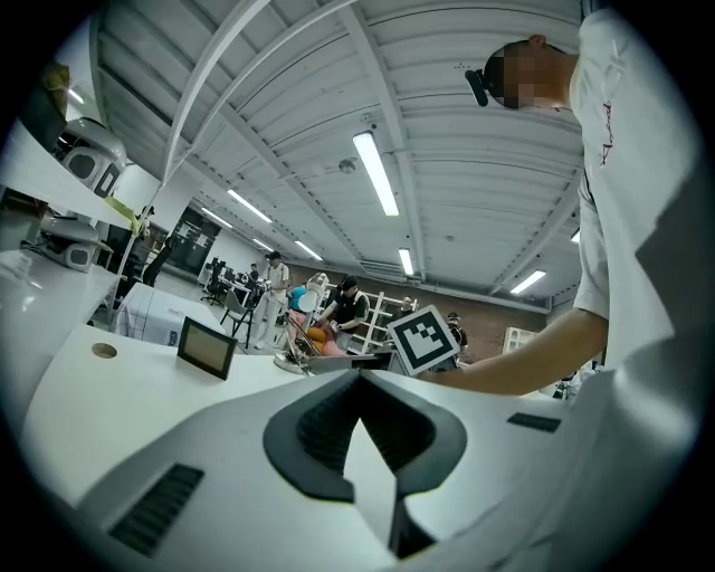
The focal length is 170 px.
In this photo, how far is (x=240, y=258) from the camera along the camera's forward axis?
4.444 meters

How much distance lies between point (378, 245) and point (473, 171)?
2720 mm

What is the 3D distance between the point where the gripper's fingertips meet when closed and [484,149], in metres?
2.046

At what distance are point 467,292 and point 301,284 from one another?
486.8cm

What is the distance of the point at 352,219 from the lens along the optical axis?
3.350 metres

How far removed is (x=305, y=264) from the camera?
5311 mm

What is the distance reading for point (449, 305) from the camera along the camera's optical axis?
13.923 feet

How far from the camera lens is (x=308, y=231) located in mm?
4494

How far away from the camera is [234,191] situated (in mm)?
2634

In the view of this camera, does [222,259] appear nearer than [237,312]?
No

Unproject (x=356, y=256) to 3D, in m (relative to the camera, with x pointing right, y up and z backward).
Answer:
(0.056, 0.757, -4.714)

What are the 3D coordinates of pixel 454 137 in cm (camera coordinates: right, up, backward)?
(98.4, 144.5, -121.7)

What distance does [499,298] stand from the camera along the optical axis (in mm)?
3688

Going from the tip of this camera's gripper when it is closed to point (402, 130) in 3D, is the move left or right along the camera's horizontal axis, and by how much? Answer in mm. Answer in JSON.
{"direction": "right", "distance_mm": 451}

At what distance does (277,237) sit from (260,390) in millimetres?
5233

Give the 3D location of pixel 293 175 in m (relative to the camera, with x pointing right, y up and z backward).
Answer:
(-0.938, 1.636, -2.233)

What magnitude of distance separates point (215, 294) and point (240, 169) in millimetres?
3248

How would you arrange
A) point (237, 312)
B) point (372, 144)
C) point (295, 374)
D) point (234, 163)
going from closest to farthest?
point (295, 374) < point (372, 144) < point (237, 312) < point (234, 163)

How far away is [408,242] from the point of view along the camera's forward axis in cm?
349.5

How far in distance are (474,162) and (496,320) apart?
4.159 metres

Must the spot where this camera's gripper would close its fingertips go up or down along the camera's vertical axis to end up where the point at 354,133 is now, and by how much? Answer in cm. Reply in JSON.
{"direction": "up", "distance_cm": 175.4}

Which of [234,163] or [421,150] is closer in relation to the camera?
[421,150]

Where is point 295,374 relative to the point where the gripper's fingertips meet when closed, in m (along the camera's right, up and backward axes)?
(-0.217, -0.271, -0.424)

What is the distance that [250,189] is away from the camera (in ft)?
10.339

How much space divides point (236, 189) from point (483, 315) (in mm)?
7066

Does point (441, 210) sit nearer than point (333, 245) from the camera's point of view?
Yes

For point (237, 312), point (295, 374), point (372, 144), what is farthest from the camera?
point (237, 312)
